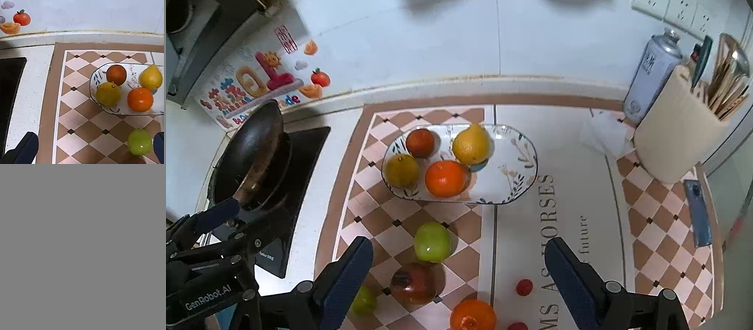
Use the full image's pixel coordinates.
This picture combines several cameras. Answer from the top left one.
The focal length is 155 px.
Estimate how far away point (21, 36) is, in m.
0.488
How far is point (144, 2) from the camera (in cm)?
39.0
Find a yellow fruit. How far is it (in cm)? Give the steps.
Location: (108, 94)
Opposite edges: (95, 92), (120, 96)
Apparent size = √((120 − 95)² + (96 − 92)²) = 25 px
Physical size ≈ 5.9 cm
Depth = focal length × physical size ÷ apparent size = 155 × 5.9 ÷ 25 = 36.6 cm
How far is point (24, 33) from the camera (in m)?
0.487
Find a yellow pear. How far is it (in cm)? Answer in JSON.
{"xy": [150, 77], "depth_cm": 37.7}
